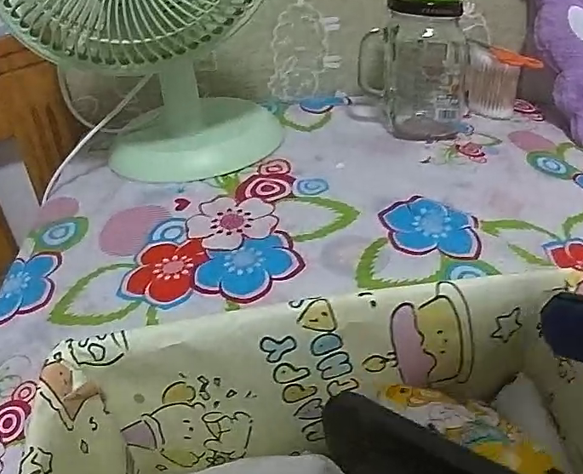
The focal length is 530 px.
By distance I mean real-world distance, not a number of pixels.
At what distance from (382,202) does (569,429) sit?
25.5cm

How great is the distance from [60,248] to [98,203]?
6.7cm

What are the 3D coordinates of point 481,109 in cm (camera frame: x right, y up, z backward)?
(21.9, 15.5, -56.9)

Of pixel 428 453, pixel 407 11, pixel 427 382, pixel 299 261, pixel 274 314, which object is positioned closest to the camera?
pixel 428 453

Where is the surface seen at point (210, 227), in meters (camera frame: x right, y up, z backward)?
(-0.060, 0.007, -0.388)

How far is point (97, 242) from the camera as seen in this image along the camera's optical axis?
38.2 cm

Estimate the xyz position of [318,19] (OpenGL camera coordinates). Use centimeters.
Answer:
(3.6, 25.2, -56.8)

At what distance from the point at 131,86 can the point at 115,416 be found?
1.624 ft

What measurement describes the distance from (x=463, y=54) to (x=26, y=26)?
37.8 cm

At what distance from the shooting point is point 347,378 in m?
0.174

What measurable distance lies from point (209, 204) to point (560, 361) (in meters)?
0.300

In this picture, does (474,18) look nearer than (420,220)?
No

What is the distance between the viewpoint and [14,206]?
0.628m

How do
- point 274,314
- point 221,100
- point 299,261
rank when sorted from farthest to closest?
1. point 221,100
2. point 299,261
3. point 274,314

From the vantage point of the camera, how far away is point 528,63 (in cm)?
50.4

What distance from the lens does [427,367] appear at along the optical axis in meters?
0.179

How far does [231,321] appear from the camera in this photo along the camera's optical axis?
0.160 meters

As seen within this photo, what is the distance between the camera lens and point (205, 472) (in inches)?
5.05

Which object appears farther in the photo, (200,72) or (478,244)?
(200,72)

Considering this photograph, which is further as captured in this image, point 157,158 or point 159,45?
point 157,158

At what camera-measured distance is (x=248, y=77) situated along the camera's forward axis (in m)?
0.597

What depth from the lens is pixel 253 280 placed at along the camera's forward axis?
334mm

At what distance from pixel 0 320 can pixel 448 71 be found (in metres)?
0.434
